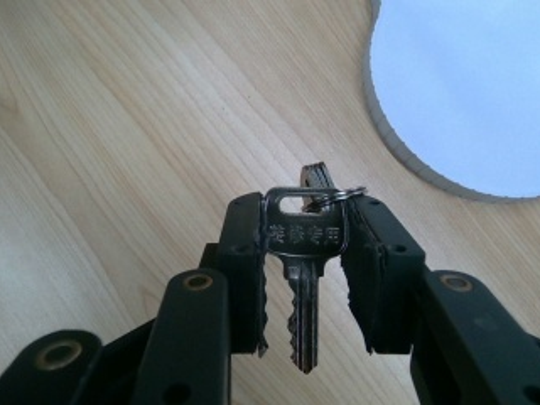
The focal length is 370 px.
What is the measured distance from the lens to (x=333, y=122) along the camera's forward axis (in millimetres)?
236

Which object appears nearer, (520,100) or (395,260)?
(395,260)

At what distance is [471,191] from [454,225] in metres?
0.023

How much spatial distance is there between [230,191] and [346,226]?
14.9 cm

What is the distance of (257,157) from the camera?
0.756 ft

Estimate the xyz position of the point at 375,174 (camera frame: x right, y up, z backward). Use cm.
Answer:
(6.6, 1.7, -23.0)

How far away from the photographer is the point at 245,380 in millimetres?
207

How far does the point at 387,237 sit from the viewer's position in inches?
2.98

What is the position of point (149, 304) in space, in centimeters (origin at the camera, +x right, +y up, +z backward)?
(-7.0, -5.9, -21.3)

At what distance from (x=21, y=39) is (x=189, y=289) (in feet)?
0.854

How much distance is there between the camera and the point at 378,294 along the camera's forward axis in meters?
0.073

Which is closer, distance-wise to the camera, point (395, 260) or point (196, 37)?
point (395, 260)

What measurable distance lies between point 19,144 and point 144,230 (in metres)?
0.097

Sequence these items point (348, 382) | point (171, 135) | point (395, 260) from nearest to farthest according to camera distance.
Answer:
point (395, 260) < point (348, 382) < point (171, 135)

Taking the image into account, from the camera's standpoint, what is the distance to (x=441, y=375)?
62mm

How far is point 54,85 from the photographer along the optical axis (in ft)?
0.774

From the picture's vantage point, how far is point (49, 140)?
22.9cm
